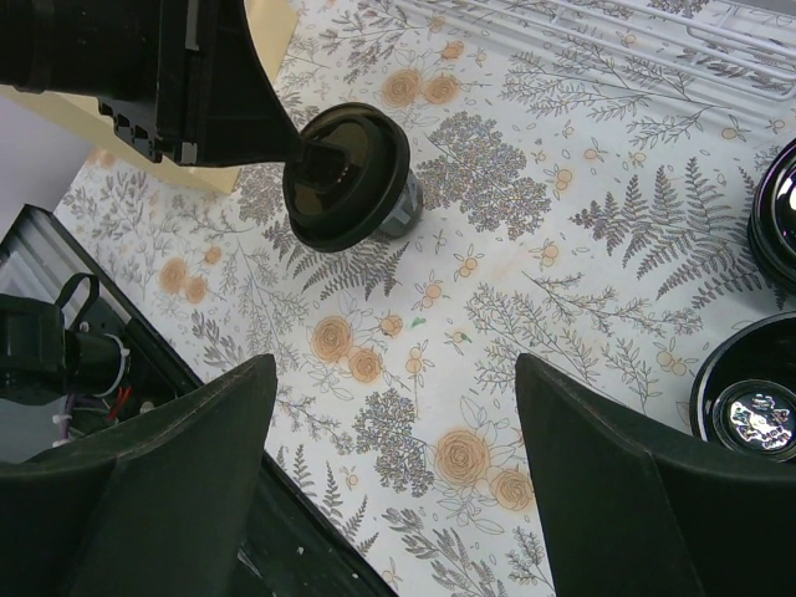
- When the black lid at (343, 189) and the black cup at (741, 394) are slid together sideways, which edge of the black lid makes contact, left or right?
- Right
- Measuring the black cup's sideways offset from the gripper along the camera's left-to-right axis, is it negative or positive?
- Positive
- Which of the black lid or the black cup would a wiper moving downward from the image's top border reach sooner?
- The black lid
